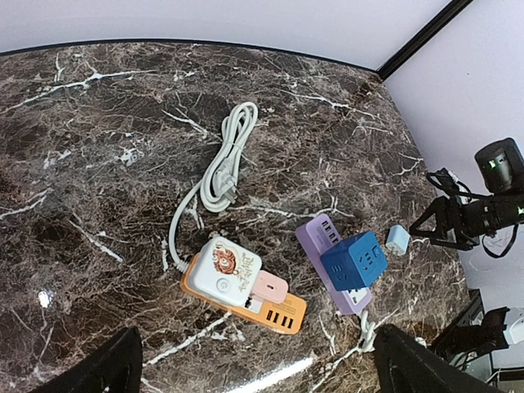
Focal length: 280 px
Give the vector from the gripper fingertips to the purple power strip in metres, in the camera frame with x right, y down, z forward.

[0.086, 0.000, 0.300]

